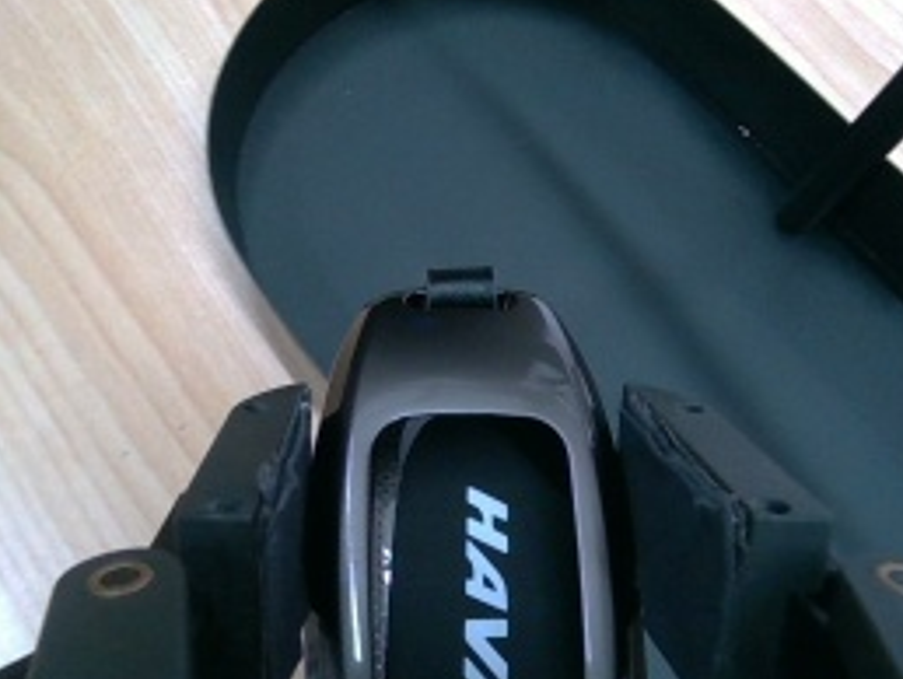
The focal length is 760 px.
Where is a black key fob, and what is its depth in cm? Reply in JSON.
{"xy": [470, 638], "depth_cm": 7.9}
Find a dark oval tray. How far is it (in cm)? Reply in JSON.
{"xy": [460, 127], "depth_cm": 24.2}
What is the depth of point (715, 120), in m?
0.24
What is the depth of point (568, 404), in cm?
8.7
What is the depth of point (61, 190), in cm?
24.5
